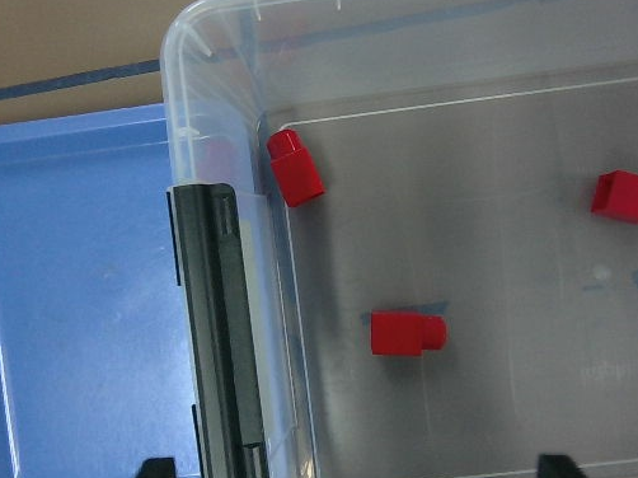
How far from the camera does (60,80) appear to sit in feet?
1.659

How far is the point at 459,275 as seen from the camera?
1.575 feet

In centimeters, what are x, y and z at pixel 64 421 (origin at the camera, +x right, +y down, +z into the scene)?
(-21.8, 15.6, 49.9)

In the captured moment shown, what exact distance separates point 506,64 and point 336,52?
14.7cm

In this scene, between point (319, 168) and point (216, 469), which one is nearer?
point (216, 469)

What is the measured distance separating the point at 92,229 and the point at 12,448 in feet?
0.660

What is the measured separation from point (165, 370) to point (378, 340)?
0.603 feet

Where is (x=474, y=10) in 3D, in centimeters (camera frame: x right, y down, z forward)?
(9.5, -13.9, 36.1)

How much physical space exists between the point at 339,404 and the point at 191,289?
0.217m

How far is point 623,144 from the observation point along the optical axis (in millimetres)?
472

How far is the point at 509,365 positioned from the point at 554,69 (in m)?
0.242

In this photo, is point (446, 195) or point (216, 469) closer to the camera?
point (216, 469)

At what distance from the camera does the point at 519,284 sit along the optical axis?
477 mm

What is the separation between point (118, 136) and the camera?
19.05 inches

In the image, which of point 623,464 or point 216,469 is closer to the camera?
point 216,469

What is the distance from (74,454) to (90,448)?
16 mm

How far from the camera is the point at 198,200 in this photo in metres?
0.320

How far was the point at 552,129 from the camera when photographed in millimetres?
475

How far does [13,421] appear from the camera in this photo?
50.2cm

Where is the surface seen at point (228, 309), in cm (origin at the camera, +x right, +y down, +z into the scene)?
(-5.0, 3.9, 32.4)

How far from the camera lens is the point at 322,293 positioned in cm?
48.6
